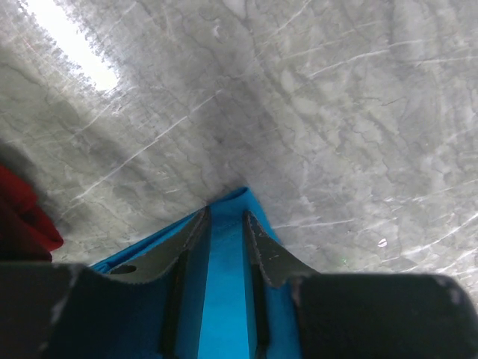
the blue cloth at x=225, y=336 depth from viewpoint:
22 cm
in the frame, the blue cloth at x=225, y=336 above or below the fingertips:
below
